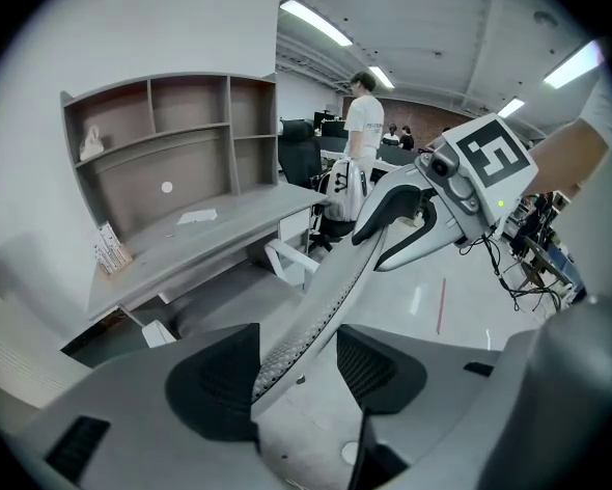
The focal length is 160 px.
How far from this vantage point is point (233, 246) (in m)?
0.50

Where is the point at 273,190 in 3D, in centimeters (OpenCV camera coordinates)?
(-17.8, -29.8, 81.7)

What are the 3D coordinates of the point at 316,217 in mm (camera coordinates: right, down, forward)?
(79, -201, 1125)

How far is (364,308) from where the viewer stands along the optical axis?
1.07m

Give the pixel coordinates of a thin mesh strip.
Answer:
(329, 307)

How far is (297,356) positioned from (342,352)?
29mm

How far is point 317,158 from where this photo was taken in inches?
52.27

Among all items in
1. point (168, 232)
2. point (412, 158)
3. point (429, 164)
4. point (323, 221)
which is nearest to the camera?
point (429, 164)

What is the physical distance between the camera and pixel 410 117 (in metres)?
3.61

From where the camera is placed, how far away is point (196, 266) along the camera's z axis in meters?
0.41

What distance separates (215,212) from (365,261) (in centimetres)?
63.7

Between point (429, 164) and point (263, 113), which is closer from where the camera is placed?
point (429, 164)

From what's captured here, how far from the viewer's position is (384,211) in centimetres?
16.6

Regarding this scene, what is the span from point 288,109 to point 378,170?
9.355ft

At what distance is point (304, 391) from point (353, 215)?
1127 millimetres

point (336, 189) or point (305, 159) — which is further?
point (305, 159)

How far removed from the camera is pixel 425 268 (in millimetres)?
1418

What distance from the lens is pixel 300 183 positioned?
1.21 m
